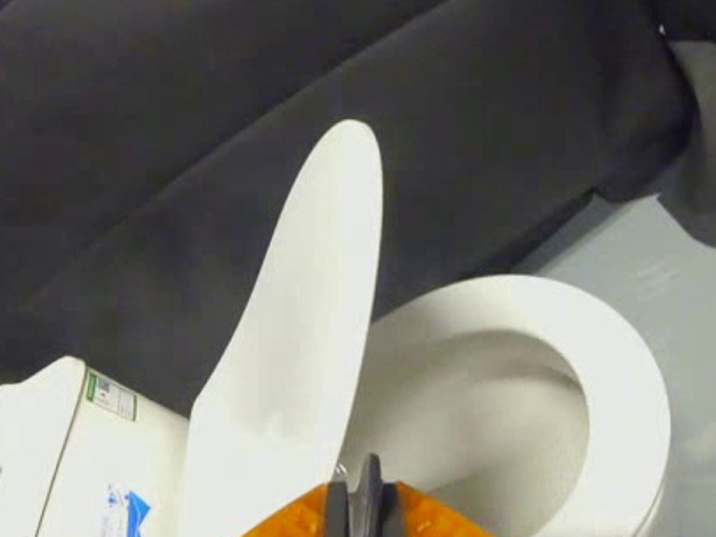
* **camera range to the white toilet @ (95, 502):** 43.7 centimeters.
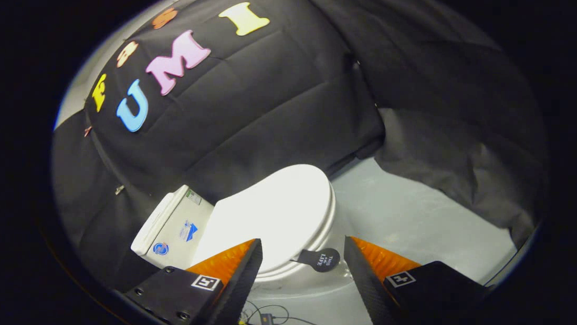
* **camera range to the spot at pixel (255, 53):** 60.6 centimeters.
